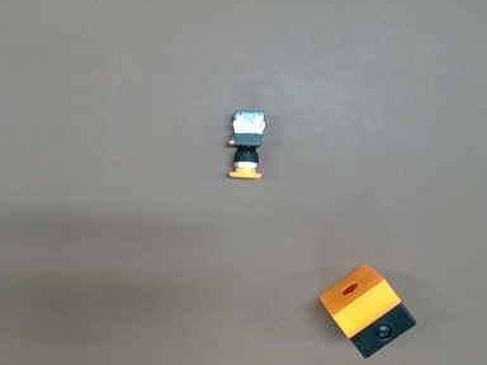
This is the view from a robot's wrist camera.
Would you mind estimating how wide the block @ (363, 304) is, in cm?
about 7.2cm
